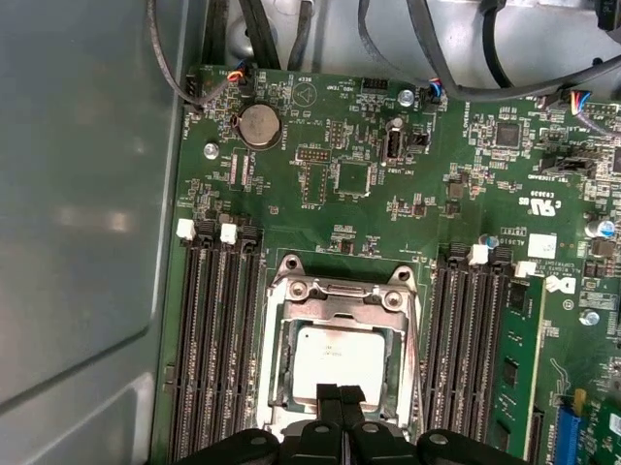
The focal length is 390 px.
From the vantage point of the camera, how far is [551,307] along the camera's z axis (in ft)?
0.616

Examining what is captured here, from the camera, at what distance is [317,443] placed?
96 millimetres

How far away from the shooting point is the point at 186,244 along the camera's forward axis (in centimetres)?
18.1

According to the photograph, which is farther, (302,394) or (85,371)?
(302,394)

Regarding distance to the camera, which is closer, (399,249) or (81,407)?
(81,407)

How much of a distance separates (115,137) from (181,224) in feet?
0.158

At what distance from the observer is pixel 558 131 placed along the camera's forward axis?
0.187 m

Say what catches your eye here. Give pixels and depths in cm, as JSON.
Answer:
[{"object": "cpu cover", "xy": [341, 302], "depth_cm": 18.5}]

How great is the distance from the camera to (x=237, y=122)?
0.185 meters

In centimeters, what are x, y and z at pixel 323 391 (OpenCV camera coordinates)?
(0.5, 5.8, 14.3)

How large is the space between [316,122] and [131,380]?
15.0cm

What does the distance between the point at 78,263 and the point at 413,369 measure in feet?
0.504

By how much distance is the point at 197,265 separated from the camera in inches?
7.50

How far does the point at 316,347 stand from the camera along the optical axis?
0.184 meters

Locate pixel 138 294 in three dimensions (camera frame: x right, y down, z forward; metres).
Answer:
(-0.077, 0.026, 0.172)

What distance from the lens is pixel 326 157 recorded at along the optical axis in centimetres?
19.1

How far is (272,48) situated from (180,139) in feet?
0.224
